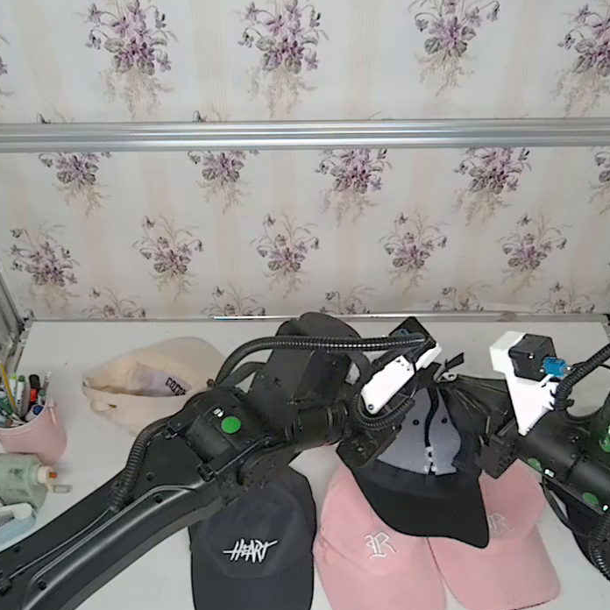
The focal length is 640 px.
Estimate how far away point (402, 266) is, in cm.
121.6
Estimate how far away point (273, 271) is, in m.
1.207
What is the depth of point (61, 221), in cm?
111.8
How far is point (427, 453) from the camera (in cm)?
82.3
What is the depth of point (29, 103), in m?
0.949
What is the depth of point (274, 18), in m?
0.883
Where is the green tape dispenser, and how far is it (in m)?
(16, 478), 0.925 m
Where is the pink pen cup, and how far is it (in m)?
(17, 412), 0.991 m
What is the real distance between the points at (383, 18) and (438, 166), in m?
0.256
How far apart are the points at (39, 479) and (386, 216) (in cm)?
71.4
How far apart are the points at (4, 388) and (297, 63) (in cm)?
65.2
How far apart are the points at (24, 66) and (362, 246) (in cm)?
60.3
